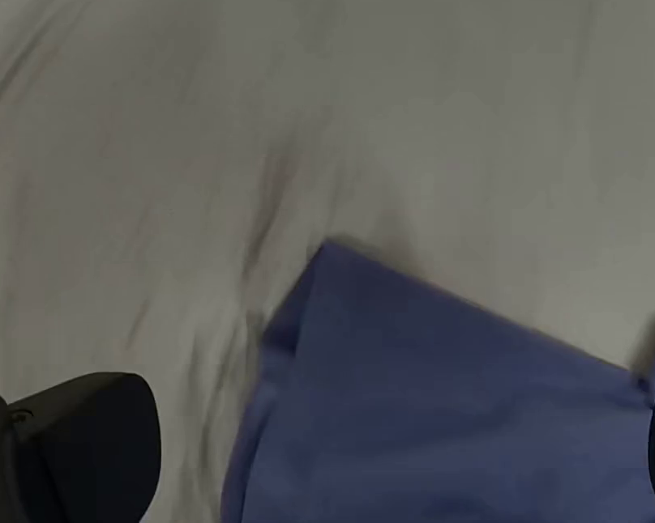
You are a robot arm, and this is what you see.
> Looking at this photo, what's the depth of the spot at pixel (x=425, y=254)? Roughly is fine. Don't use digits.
twenty centimetres
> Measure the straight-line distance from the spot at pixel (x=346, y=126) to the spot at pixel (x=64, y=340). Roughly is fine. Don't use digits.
sixteen centimetres
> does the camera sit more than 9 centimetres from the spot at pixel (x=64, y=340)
yes
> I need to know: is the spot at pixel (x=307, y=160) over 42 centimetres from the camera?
no
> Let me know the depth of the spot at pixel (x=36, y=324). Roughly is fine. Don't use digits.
seventeen centimetres
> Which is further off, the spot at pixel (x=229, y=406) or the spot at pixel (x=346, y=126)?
the spot at pixel (x=346, y=126)
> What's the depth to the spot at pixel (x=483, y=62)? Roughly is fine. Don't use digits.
twenty-two centimetres
